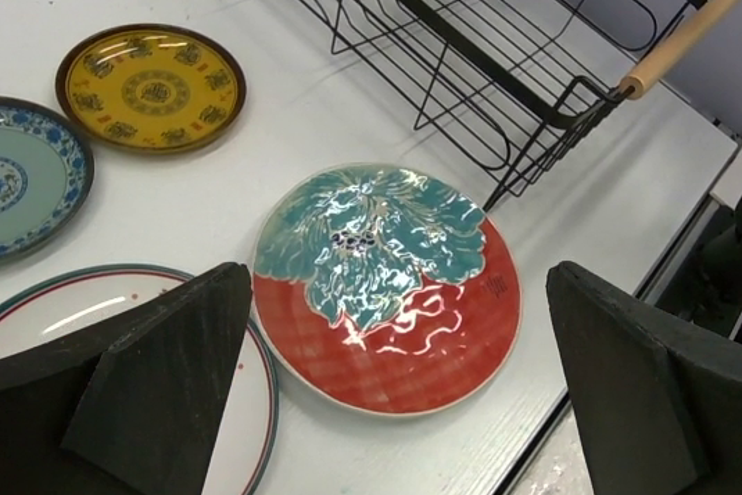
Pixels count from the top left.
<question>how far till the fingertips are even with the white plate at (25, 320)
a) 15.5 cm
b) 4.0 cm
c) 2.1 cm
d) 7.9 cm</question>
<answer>d)</answer>
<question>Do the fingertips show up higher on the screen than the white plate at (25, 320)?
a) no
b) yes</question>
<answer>b)</answer>
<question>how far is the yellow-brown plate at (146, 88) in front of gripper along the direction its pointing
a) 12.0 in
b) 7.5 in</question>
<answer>a)</answer>
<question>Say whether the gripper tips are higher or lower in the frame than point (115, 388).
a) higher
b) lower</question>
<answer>a)</answer>
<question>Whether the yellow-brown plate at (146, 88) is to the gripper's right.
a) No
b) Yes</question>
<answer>a)</answer>
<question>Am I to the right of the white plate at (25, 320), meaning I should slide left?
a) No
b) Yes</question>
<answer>b)</answer>
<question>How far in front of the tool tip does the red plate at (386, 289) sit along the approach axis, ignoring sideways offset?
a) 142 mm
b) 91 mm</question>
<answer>a)</answer>
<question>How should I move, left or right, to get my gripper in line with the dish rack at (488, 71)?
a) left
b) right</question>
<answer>b)</answer>
